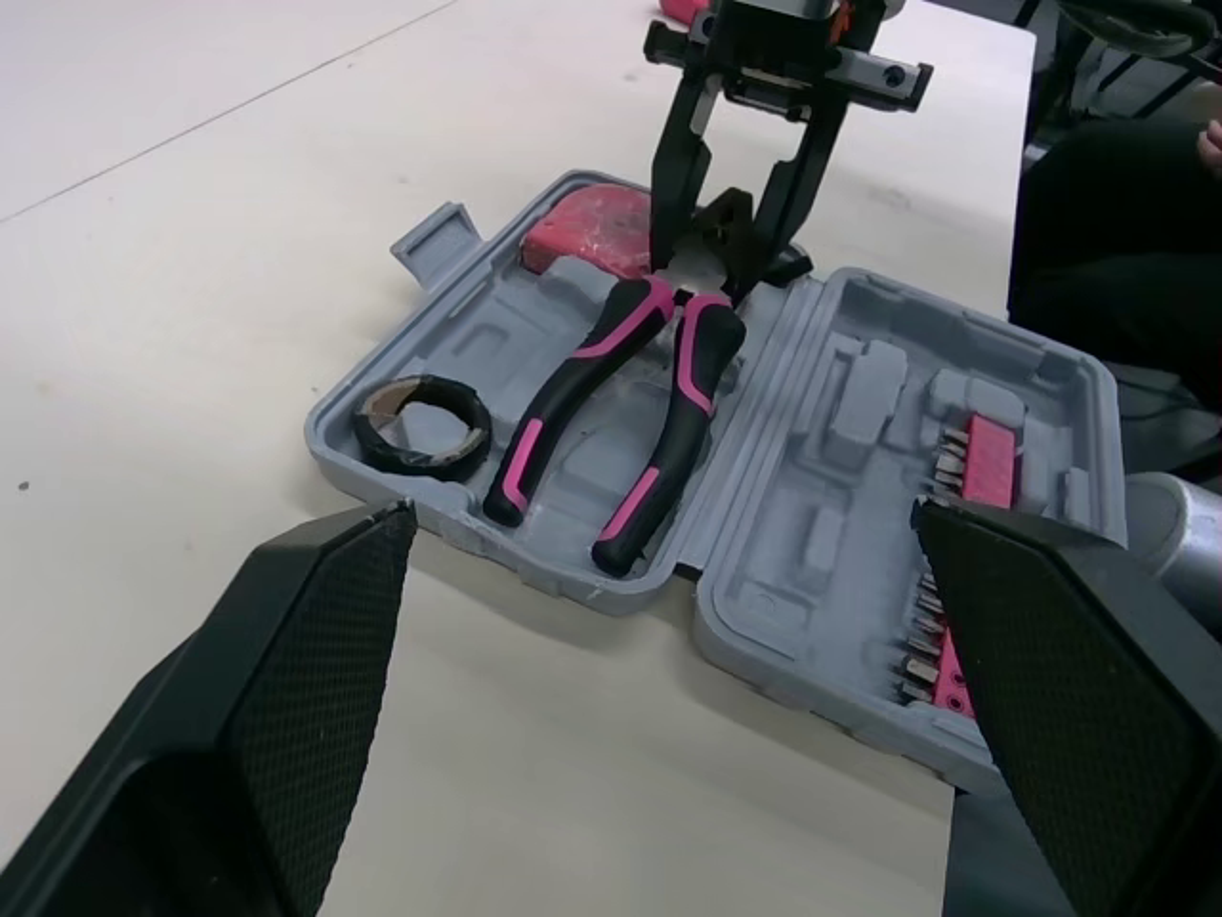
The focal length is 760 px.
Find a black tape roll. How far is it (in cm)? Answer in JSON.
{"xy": [451, 396], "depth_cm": 24.7}
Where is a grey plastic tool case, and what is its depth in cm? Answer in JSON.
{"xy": [846, 383], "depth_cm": 27.8}
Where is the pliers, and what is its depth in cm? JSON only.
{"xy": [638, 310], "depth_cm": 25.5}
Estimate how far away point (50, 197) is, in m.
0.32
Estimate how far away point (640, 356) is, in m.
0.28
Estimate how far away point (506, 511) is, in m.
0.22
